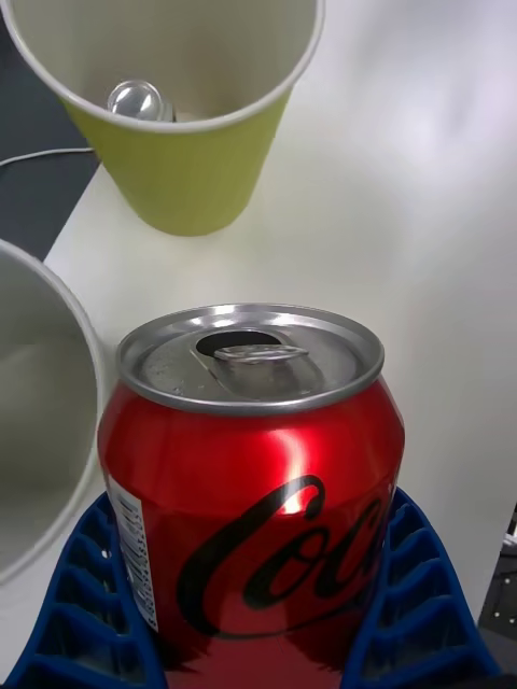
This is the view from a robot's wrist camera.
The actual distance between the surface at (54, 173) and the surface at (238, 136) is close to 120.1 cm.
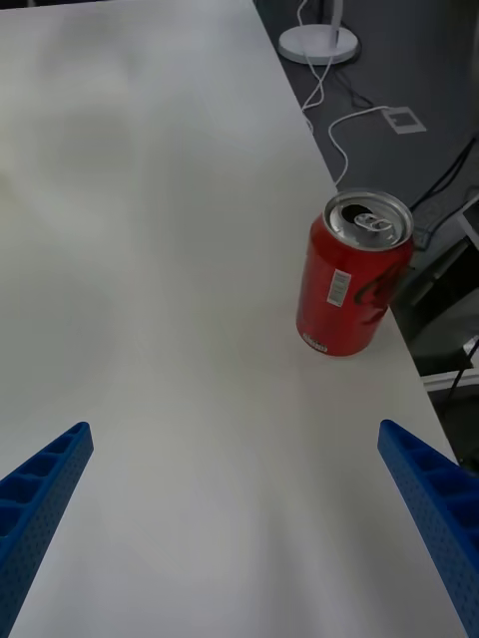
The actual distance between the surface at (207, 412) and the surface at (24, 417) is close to 14.3 cm.
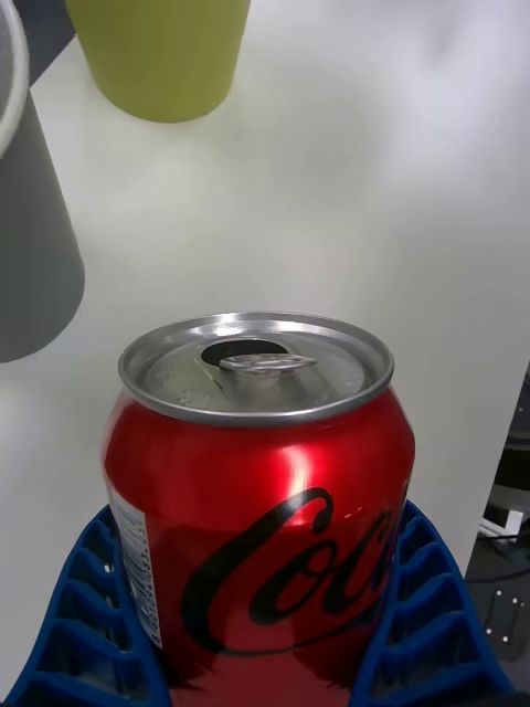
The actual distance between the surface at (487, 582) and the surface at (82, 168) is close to 111.9 cm.
